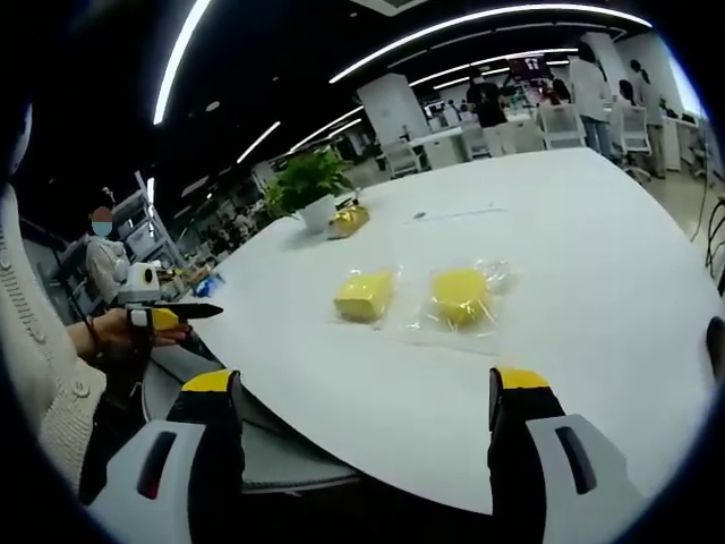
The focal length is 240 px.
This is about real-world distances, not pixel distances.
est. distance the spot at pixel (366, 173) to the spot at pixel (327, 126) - 1.62 m
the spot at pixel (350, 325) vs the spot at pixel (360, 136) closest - The spot at pixel (350, 325)
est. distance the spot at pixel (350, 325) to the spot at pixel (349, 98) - 5.87 m
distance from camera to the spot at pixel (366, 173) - 4.92 m
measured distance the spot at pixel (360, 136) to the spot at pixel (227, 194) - 3.59 m
